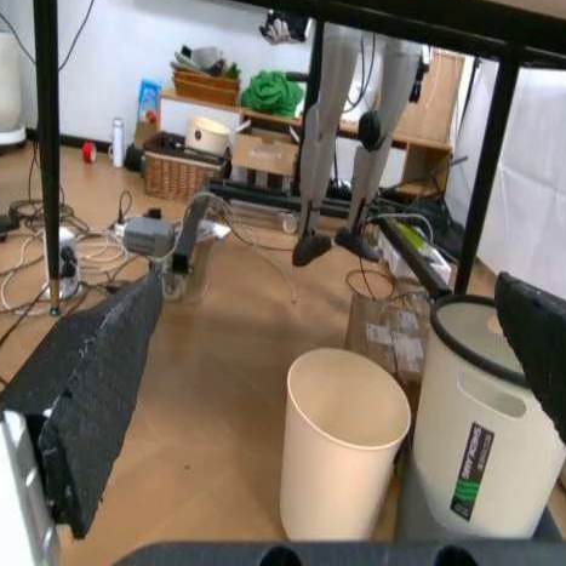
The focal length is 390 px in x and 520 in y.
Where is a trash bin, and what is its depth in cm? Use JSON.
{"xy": [348, 417], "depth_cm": 82.1}
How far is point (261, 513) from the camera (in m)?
0.804
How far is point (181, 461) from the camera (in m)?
0.868
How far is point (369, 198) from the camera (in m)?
1.427
